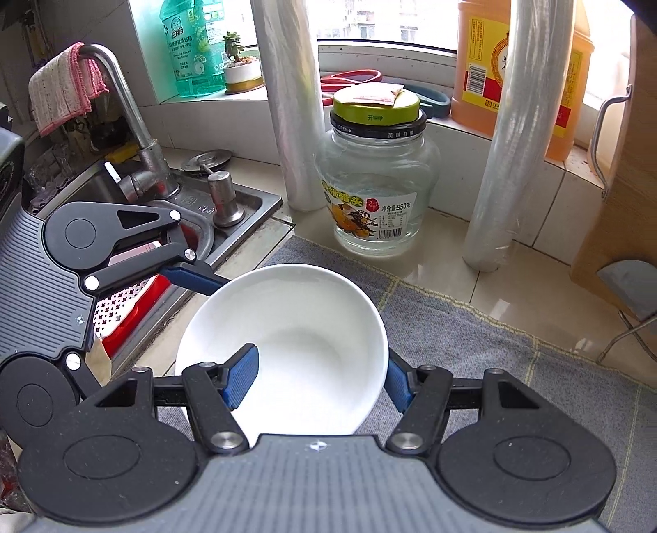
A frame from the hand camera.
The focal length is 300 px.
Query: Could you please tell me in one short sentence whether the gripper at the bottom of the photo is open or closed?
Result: The gripper is open.
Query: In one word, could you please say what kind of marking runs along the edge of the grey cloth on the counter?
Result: Stitching
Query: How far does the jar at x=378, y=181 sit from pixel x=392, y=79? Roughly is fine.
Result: About 22 cm apart.
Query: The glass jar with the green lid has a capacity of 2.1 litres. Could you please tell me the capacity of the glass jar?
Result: 2.1 litres
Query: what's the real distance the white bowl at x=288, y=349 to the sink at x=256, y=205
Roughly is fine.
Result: Somewhere around 25 cm.
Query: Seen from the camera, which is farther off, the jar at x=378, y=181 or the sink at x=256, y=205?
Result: It would be the sink.
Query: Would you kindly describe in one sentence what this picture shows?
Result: A robotic gripper is positioned by a white bowl on a grey cloth, on a tiled kitchen counter with a sink, a glass jar and bottles by the window.
